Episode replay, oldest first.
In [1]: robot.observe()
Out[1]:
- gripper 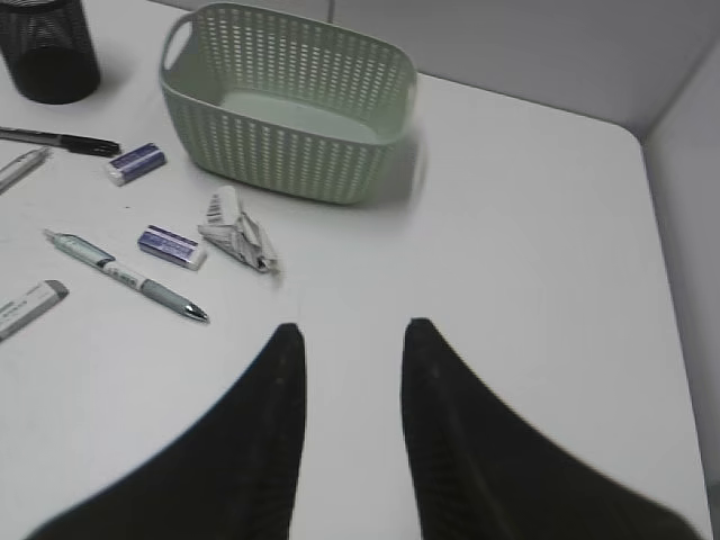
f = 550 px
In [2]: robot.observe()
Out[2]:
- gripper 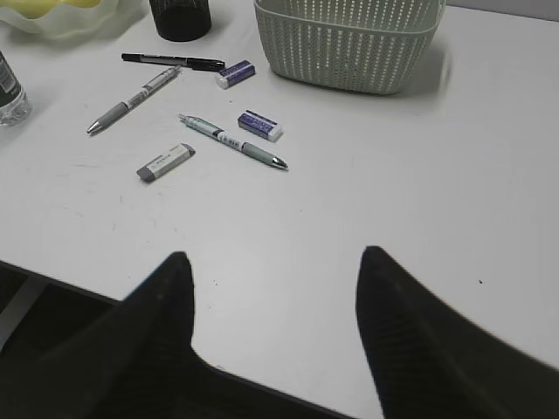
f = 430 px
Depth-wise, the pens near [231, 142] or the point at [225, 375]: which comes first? The point at [225, 375].
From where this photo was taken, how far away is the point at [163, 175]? 44.4 cm.
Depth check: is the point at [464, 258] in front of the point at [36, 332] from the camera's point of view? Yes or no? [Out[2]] Yes.
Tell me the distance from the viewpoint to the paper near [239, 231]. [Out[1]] 43.6 cm.
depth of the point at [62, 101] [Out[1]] 52.2 cm.
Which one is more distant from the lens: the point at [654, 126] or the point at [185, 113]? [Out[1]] The point at [654, 126].
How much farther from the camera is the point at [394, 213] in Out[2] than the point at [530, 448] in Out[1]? 33.3 cm.
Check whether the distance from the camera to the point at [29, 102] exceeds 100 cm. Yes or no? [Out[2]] No.
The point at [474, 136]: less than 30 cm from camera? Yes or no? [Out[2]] No.
